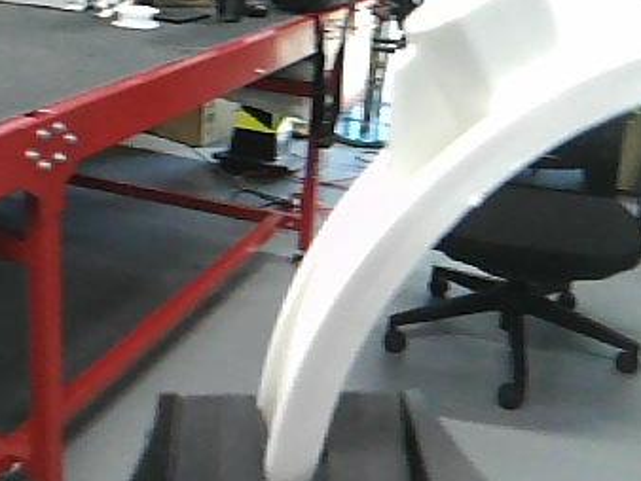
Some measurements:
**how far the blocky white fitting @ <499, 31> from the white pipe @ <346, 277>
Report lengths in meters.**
Around 0.030 m.

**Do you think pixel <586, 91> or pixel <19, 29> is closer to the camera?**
Pixel <586, 91>.

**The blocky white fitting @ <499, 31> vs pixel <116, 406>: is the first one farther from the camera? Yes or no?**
No.

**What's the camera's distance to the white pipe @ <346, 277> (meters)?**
Around 0.088 m.

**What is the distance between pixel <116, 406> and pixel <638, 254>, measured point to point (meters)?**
Around 1.164 m.

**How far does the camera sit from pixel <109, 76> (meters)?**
Around 1.652 m.

